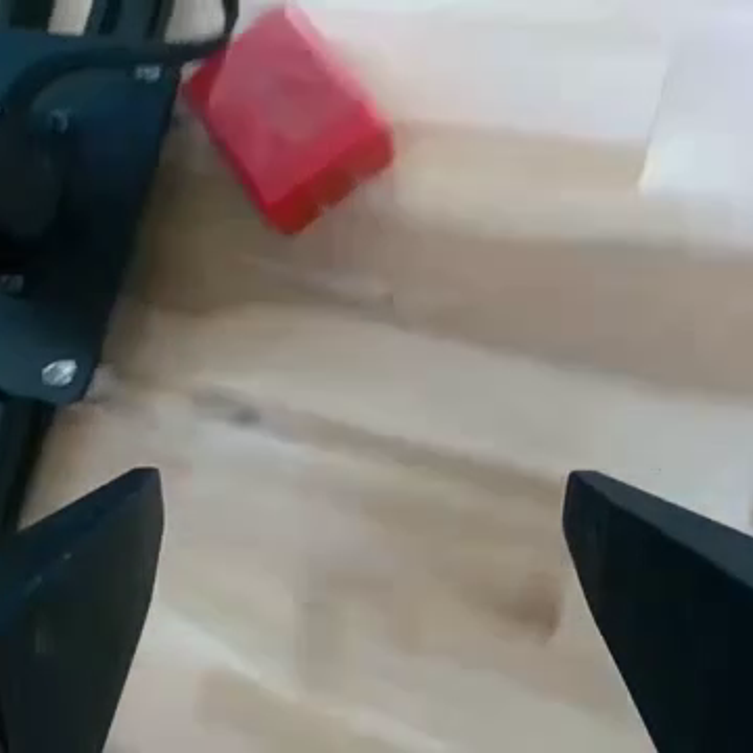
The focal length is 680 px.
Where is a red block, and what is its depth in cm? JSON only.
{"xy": [289, 116], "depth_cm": 20.3}
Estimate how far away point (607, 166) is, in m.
0.199
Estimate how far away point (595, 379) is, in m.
0.194
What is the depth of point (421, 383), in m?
0.209
